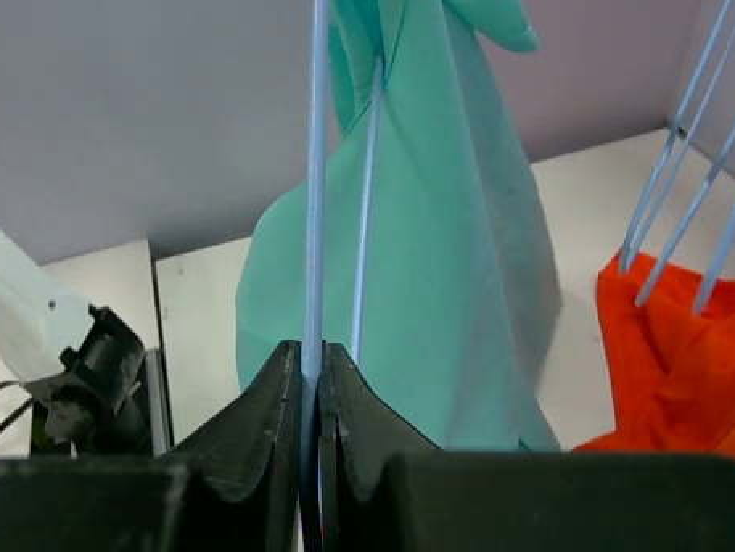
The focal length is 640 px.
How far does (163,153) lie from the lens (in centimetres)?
71.2

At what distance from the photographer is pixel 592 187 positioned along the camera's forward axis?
0.822 meters

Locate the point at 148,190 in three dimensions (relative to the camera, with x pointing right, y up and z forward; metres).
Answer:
(-0.262, 0.102, 0.736)

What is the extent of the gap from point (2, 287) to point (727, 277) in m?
0.686

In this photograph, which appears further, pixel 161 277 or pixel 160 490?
pixel 161 277

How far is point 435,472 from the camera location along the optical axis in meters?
0.040

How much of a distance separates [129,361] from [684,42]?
2.616 ft

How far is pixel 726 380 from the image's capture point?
0.547 m

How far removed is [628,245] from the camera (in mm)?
723

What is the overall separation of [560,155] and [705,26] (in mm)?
229

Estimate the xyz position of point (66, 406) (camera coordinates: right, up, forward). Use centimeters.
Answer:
(-22.9, -9.9, 46.3)

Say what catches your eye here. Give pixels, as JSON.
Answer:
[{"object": "t-shirt", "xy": [444, 221]}]

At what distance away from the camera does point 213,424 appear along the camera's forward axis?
9.3 centimetres

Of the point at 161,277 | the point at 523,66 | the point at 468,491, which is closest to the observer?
the point at 468,491

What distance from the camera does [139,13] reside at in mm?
602

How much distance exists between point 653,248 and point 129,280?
1.969 ft

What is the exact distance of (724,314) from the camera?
0.642 m

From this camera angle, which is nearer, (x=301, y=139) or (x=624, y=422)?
(x=624, y=422)
